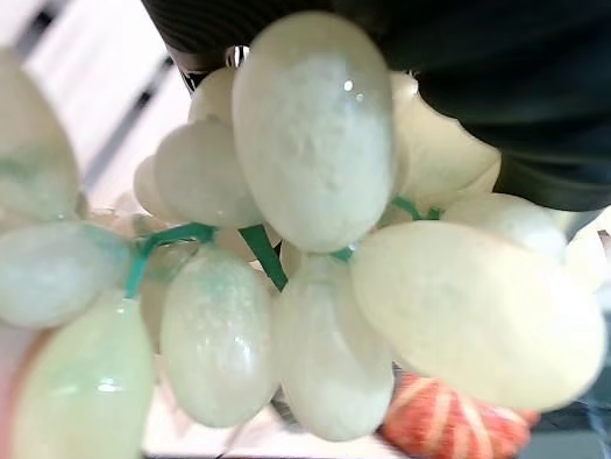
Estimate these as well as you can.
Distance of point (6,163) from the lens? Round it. 8 cm.
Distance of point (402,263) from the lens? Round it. 7 cm.
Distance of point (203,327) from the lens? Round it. 8 cm.
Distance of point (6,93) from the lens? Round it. 8 cm.
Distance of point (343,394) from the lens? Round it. 8 cm.
